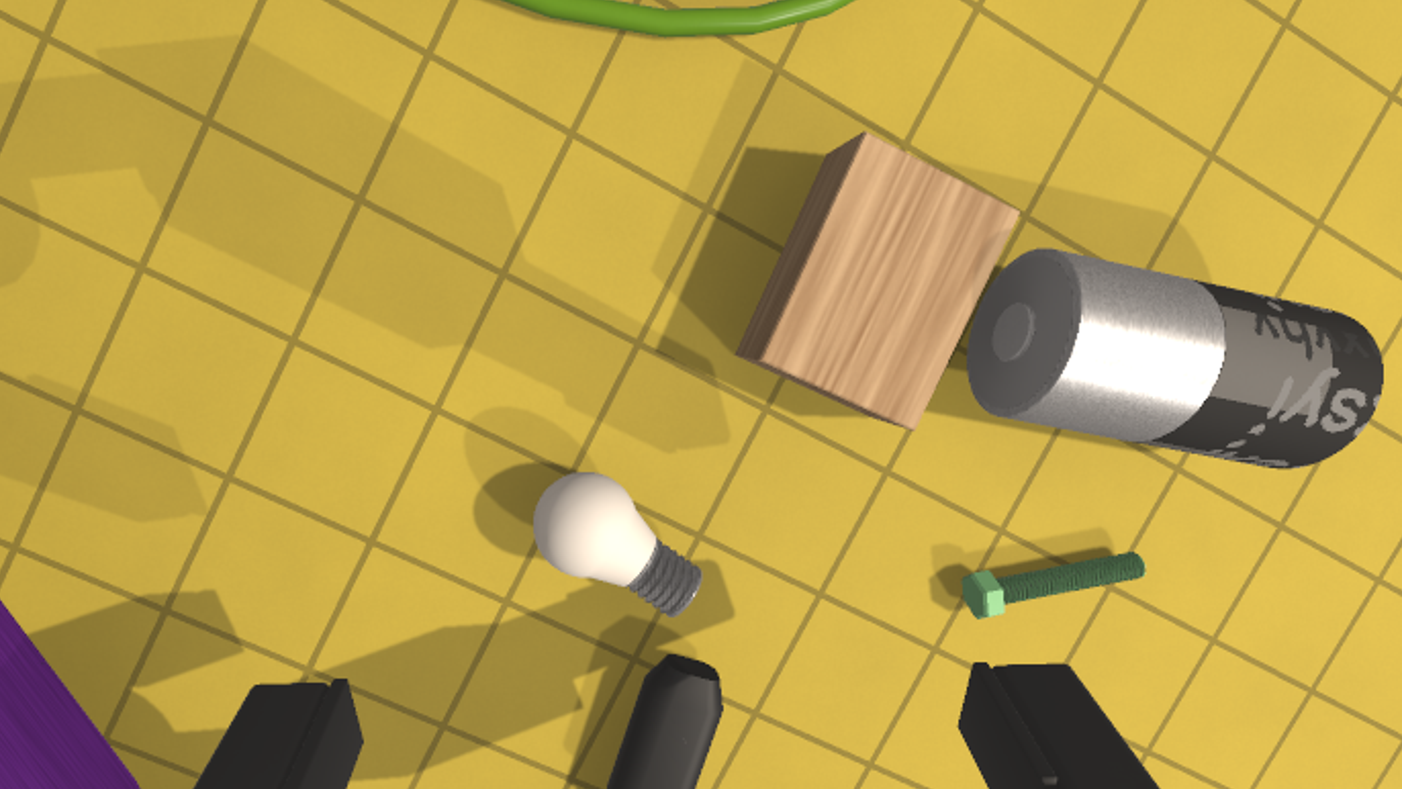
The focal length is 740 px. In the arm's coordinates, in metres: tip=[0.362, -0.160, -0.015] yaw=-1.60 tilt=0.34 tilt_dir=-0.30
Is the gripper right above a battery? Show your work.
Battery: pixel (1172, 362)
Spot straight below the gripper: (632, 600)
Gap right in the picture ≈ 0.093 m
Gap up in the picture ≈ 0.051 m
Picture right, in the arm's axes = (cos(yaw), sin(yaw)) = (cos(-1.60), sin(-1.60)) = (-0.029, -1.000)
Picture up, in the arm's axes = (-sin(yaw), cos(yaw)) = (1.000, -0.029)
Move = gap right · picture right + gap up · picture up = 0.093 · (-0.029, -1.000) + 0.051 · (1.000, -0.029) = (0.048, -0.094) m
Goal = tip + move = (0.362, -0.160) + (0.048, -0.094) = (0.410, -0.254) m
Length of the move = √(0.048² + (-0.094)²) = 0.106 m
Lined up (within 0.02 m)? 0.106 ≥ 0.02, so no
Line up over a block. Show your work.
Block: pixel (877, 281)
Spot straight below the gripper: (632, 600)
Gap right in the picture ≈ 0.045 m
Gap up in the picture ≈ 0.066 m
Picture right, in the arm's axes = (cos(yaw), sin(yaw)) = (cos(-1.60), sin(-1.60)) = (-0.029, -1.000)
Picture up, in the arm's axes = (-sin(yaw), cos(yaw)) = (1.000, -0.029)
Move = gap right · picture right + gap up · picture up = 0.045 · (-0.029, -1.000) + 0.066 · (1.000, -0.029) = (0.065, -0.047) m
Goal = tip + move = (0.362, -0.160) + (0.065, -0.047) = (0.427, -0.207) m
Length of the move = √(0.065² + (-0.047)²) = 0.080 m
Already lined up (within 0.02 m)? 0.080 ≥ 0.02, so no
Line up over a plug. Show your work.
Plug: pixel (659, 765)
Spot straight below the gripper: (632, 600)
Gap right in the picture ≈ 0.003 m
Gap up in the picture ≈ -0.030 m
Picture right, in the arm's axes = (cos(yaw), sin(yaw)) = (cos(-1.60), sin(-1.60)) = (-0.029, -1.000)
Picture up, in the arm's axes = (-sin(yaw), cos(yaw)) = (1.000, -0.029)
Move = gap right · picture right + gap up · picture up = 0.003 · (-0.029, -1.000) + (-0.030) · (1.000, -0.029) = (-0.030, -0.002) m
Goal = tip + move = (0.362, -0.160) + (-0.030, -0.002) = (0.332, -0.162) m
Length of the move = √((-0.030)² + (-0.002)²) = 0.030 m
Already lined up (within 0.02 m)? 0.030 ≥ 0.02, so no
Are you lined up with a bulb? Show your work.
Bulb: pixel (610, 542)
Spot straight below the gripper: (632, 600)
Gap right in the picture ≈ -0.006 m
Gap up in the picture ≈ 0.020 m
Picture right, in the arm's axes = (cos(yaw), sin(yaw)) = (cos(-1.60), sin(-1.60)) = (-0.029, -1.000)
Picture up, in the arm's axes = (-sin(yaw), cos(yaw)) = (1.000, -0.029)
Move = gap right · picture right + gap up · picture up = -0.006 · (-0.029, -1.000) + 0.020 · (1.000, -0.029) = (0.020, 0.005) m
Goal = tip + move = (0.362, -0.160) + (0.020, 0.005) = (0.382, -0.155) m
Length of the move = √(0.020² + 0.005²) = 0.021 m
Lined up (within 0.02 m)? 0.021 ≥ 0.02, so no
